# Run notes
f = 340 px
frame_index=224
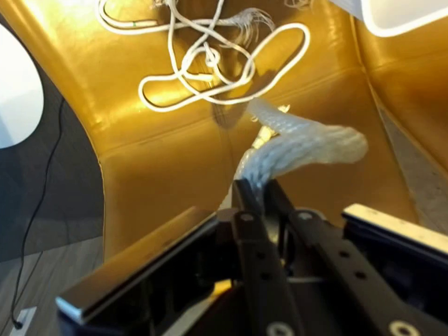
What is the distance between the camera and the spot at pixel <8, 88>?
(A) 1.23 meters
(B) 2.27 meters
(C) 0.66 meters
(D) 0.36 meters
(A)

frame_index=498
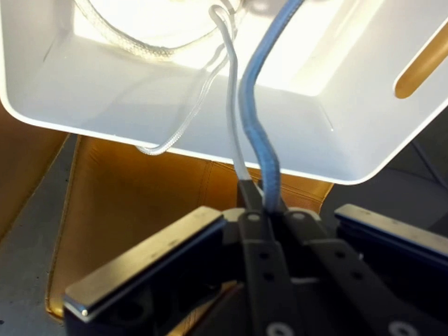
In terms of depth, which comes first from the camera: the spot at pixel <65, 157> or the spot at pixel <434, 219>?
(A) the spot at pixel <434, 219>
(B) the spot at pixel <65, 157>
(B)

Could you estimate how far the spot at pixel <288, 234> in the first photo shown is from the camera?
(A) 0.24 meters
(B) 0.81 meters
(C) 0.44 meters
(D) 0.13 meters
(D)

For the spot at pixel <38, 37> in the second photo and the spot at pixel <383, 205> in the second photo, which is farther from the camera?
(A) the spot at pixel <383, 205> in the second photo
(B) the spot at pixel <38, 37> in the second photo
(A)

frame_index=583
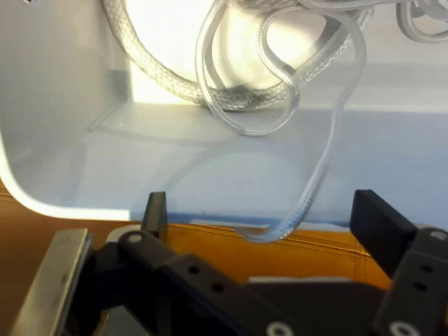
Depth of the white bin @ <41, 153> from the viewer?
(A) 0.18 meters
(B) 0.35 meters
(A)

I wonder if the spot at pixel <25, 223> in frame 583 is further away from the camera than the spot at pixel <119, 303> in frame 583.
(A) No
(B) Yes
(B)

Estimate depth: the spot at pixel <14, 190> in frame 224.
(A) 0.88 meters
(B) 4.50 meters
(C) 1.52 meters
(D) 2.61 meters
(C)

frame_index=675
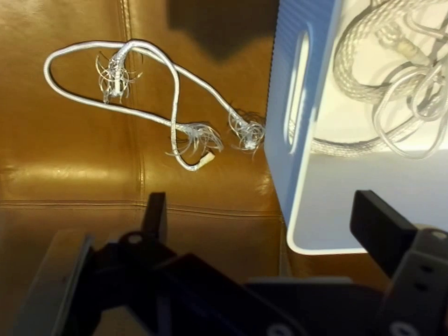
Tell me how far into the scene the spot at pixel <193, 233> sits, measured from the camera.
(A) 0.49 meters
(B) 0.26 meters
(A)

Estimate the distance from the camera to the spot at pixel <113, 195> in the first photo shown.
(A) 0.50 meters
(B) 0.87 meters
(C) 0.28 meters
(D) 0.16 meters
(A)

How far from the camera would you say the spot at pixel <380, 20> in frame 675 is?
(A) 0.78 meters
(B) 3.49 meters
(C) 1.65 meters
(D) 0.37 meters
(D)

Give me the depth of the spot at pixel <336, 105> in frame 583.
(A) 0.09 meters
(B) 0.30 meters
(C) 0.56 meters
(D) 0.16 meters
(B)

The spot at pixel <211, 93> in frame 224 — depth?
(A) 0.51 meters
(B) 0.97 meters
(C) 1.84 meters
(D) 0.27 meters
(A)

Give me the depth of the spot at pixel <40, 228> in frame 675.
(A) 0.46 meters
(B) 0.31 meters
(A)

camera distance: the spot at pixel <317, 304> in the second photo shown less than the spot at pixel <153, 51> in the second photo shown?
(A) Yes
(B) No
(A)

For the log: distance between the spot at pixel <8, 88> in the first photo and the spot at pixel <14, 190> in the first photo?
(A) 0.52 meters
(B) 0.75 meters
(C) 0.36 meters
(A)

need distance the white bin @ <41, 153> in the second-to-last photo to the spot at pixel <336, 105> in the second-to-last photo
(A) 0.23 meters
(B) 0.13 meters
(A)

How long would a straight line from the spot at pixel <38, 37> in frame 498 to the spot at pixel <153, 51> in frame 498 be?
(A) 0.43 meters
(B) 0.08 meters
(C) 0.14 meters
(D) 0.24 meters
(C)

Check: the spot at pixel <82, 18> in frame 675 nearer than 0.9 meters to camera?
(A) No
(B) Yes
(B)

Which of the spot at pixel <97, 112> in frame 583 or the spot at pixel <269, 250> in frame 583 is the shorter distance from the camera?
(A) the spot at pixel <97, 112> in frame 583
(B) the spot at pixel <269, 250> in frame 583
(A)

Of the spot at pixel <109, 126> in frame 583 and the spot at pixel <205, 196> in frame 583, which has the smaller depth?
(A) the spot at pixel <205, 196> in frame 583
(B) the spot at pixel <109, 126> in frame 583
(A)

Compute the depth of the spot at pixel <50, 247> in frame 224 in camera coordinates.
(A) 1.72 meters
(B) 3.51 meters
(A)

